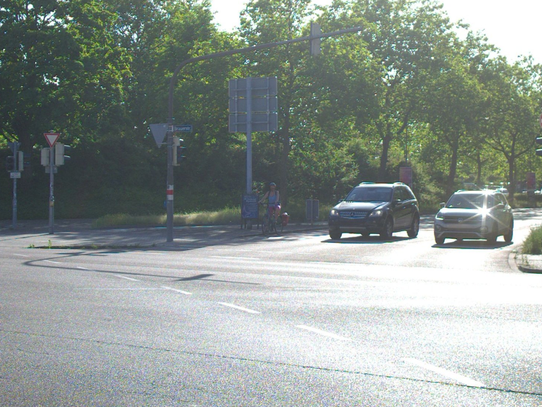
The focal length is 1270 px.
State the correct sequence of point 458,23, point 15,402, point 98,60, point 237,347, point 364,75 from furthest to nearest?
1. point 458,23
2. point 364,75
3. point 98,60
4. point 237,347
5. point 15,402

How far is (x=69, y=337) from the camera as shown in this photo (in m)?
11.7

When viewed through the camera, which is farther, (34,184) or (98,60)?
(34,184)

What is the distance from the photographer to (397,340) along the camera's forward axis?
463 inches

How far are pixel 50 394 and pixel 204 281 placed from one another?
35.6 ft

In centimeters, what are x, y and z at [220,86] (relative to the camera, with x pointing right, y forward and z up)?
(-237, 5963, 548)

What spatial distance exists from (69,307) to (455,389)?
22.5ft

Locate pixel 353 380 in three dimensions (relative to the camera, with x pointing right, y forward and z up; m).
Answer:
(0.60, 9.24, -1.28)

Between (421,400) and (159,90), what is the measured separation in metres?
63.6

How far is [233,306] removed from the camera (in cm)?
1525

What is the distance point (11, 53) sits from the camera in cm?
5742

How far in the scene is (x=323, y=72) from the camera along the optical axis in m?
58.4

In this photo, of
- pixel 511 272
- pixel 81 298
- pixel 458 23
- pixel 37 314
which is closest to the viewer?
pixel 37 314

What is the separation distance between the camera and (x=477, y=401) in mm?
8493

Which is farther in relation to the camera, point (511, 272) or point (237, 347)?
point (511, 272)

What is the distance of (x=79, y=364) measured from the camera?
10138 mm

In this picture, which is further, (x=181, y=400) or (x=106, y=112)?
(x=106, y=112)

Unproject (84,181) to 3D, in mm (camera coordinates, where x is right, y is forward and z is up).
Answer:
(-9081, 61543, 1076)

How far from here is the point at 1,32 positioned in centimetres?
5448

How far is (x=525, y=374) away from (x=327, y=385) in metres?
1.64

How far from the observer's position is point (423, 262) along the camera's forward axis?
87.2ft

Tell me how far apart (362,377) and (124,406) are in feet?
6.33

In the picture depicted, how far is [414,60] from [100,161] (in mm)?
19031
